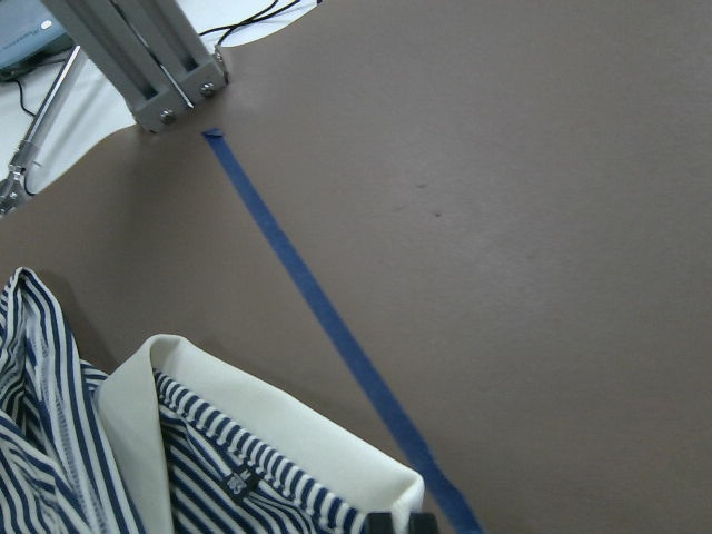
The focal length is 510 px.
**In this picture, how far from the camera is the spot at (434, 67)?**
31.3 centimeters, roughly.

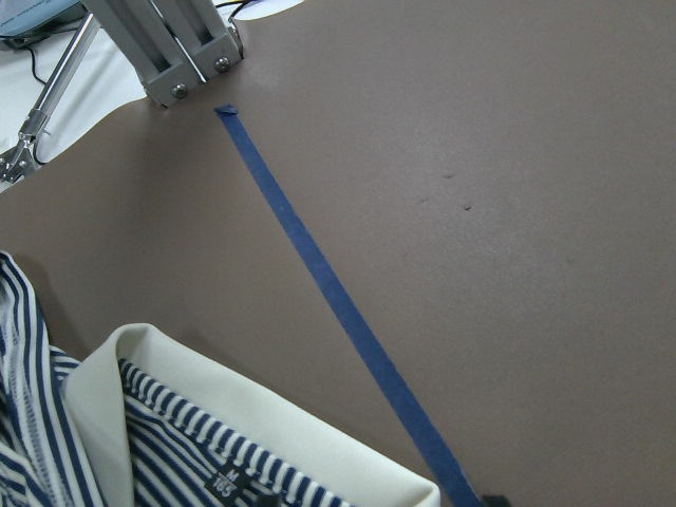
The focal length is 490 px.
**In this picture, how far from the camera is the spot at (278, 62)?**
32.3 centimeters, roughly.

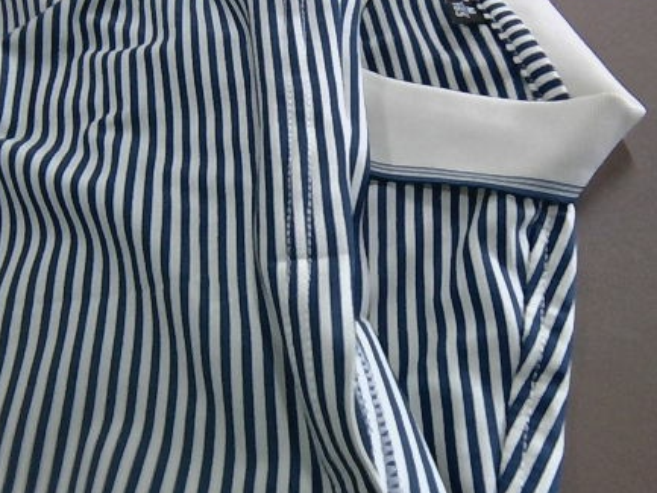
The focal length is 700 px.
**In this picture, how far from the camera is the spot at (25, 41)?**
29.1 centimeters, roughly.

